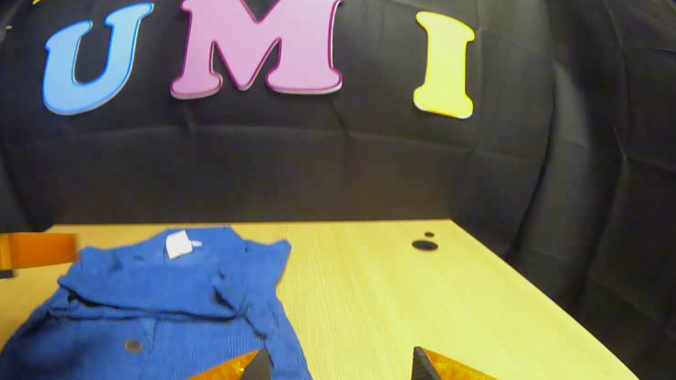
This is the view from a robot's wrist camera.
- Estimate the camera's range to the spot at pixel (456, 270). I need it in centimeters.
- 44.5 centimeters.
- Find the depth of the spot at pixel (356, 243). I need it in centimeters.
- 54.8 centimeters.
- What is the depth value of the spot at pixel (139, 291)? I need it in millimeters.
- 302 millimeters.
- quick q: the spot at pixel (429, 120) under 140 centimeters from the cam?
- Yes.
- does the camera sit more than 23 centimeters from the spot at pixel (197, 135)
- Yes.
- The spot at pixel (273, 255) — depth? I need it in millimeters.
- 450 millimeters.
